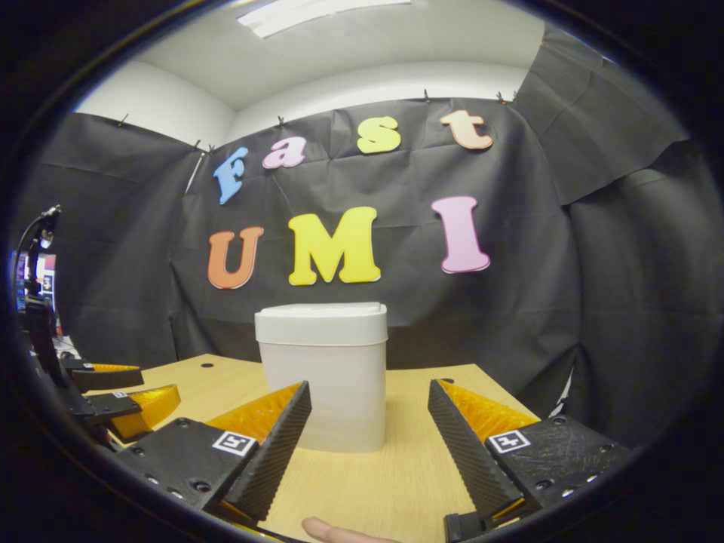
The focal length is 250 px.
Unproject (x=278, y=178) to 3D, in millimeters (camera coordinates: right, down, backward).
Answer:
(-388, -491, -996)

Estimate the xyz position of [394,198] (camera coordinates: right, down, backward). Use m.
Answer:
(0.122, -0.312, -0.868)

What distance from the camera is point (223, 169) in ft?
3.61

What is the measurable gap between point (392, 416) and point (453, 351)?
396 mm

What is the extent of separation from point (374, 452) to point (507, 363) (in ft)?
2.06

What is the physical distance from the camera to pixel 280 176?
99.5 cm

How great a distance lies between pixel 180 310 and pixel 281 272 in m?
0.67

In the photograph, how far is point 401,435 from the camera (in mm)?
375

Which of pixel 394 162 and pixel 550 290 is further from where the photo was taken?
pixel 394 162

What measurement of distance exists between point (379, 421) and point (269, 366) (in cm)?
20.2

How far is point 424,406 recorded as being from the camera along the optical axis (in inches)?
19.51

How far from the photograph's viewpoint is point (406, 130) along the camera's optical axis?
898 mm

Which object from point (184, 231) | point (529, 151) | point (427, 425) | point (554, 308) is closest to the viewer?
point (427, 425)

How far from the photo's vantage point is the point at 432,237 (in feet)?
2.61

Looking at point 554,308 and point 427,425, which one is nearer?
point 427,425

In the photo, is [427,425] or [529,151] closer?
[427,425]

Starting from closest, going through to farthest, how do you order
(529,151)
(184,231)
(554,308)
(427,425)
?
1. (427,425)
2. (554,308)
3. (529,151)
4. (184,231)

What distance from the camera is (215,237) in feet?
3.33

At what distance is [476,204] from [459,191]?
0.09 meters

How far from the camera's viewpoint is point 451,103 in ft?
2.76

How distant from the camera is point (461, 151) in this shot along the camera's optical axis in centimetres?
80.1

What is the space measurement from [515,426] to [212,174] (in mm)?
1578

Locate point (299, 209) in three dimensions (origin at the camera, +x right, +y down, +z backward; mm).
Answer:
(-260, -294, -952)
